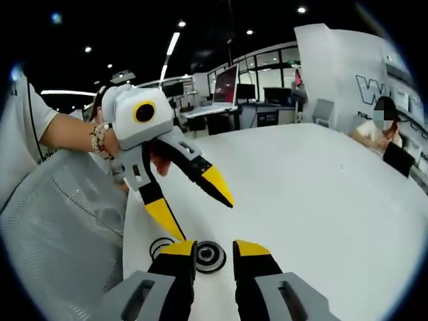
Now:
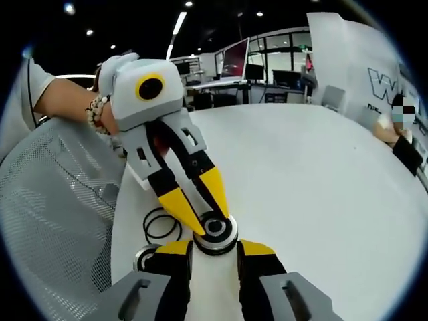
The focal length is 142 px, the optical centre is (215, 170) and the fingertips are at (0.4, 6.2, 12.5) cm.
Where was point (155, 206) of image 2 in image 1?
[159, 236]
